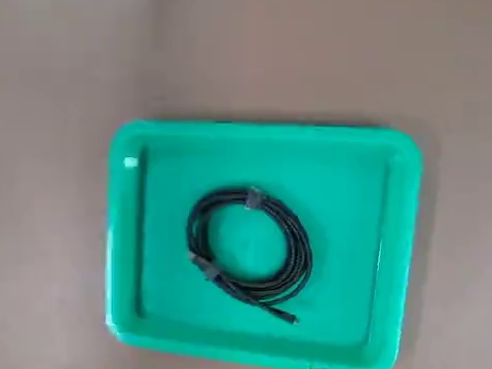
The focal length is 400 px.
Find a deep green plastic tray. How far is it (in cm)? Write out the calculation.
Position in the image: (350, 325)
Endpoints: (107, 223), (411, 258)
Size in the image = sqrt((411 - 107)**2 + (258 - 223)**2) = 306 px
Real size ~ 33.6 cm
Depth = focal length * real size / size in the image = 400 * 33.6 / 306 = 43.9 cm
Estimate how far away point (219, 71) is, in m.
0.450
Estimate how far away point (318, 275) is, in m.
0.450
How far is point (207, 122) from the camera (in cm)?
43.9
